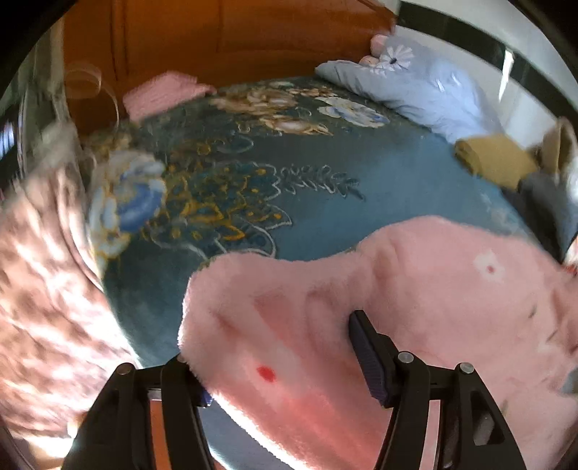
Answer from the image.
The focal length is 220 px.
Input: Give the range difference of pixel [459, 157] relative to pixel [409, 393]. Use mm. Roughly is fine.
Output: about 321 millimetres
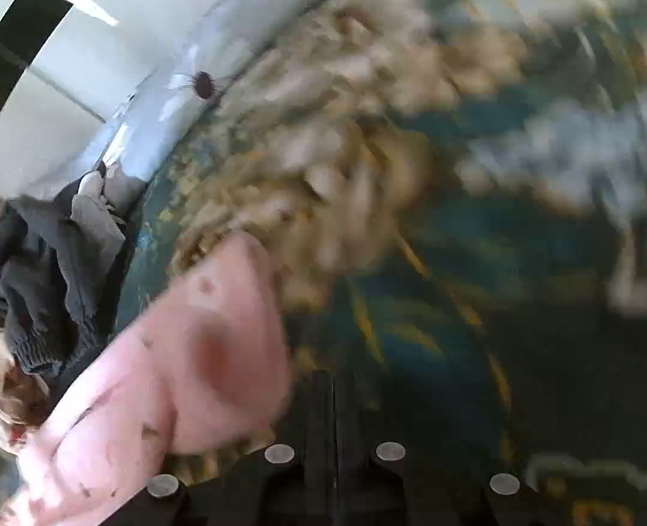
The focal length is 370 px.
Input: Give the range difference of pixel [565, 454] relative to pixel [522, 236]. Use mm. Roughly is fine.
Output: about -42 millimetres
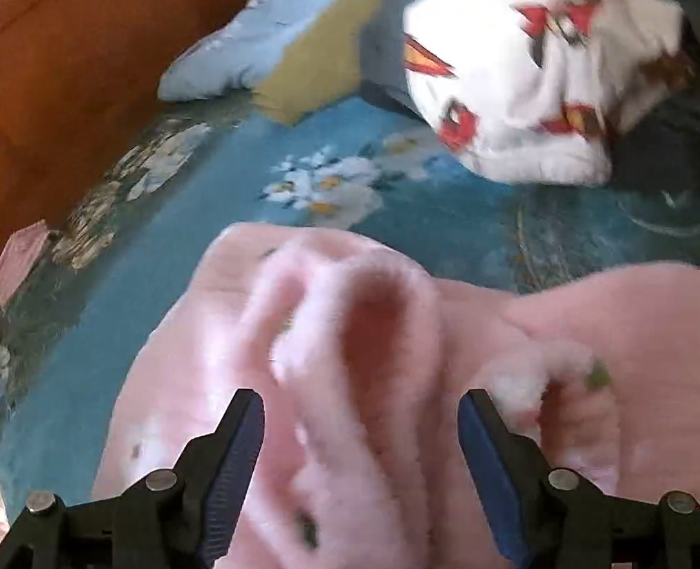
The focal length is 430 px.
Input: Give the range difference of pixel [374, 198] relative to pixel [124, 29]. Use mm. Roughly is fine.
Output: about -511 millimetres
